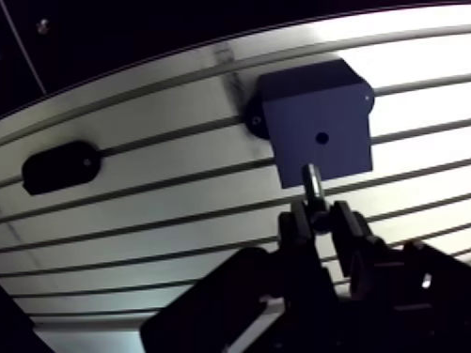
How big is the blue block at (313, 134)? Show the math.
Actual span ≈ 9.4 cm
Endpoints: (300, 67), (323, 179)
Span in pixels = √((323 − 300)² + (179 − 67)²) = 114 px
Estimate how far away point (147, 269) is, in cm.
43.7
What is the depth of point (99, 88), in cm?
30.7
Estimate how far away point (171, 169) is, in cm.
35.5
